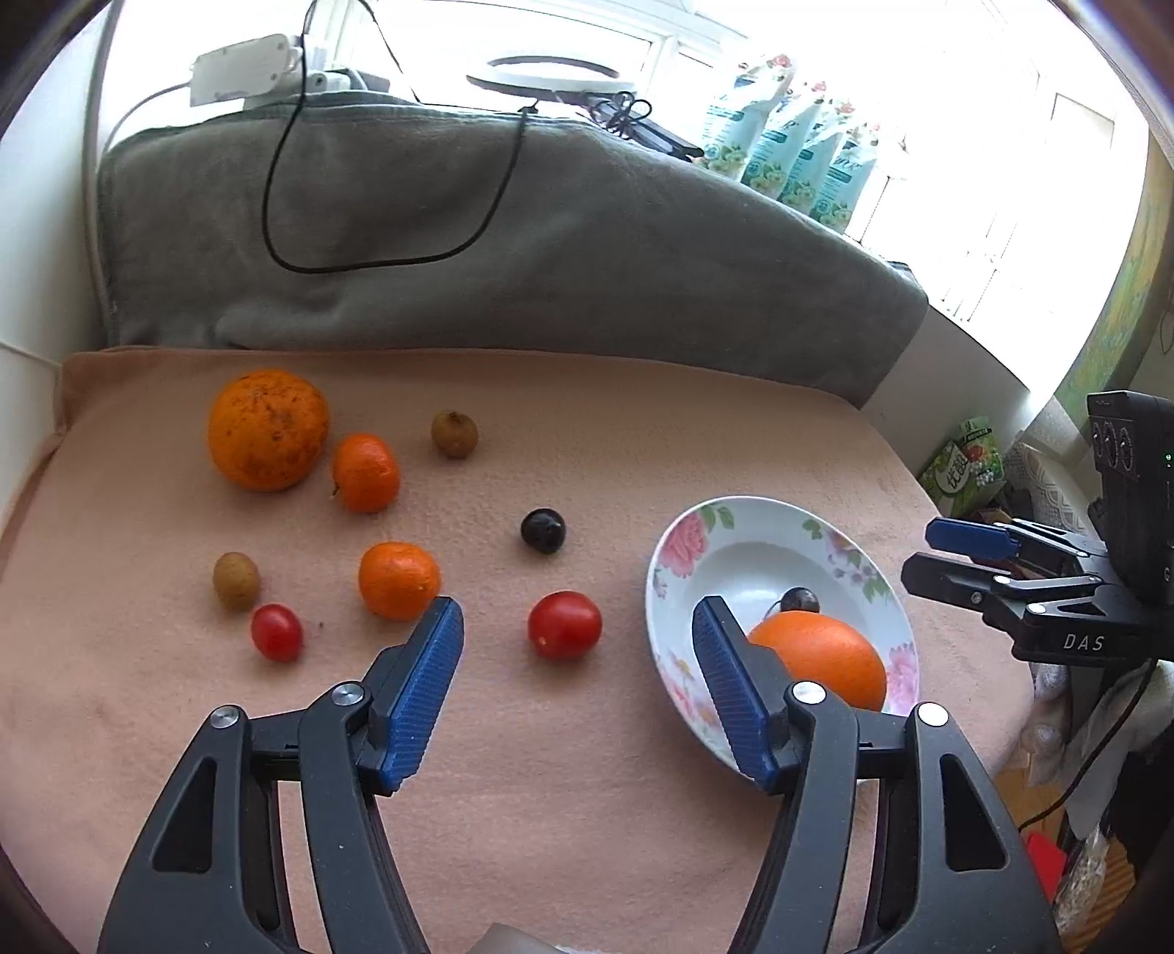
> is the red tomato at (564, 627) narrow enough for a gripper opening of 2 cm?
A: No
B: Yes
A
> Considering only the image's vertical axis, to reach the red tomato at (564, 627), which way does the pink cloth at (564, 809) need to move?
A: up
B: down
A
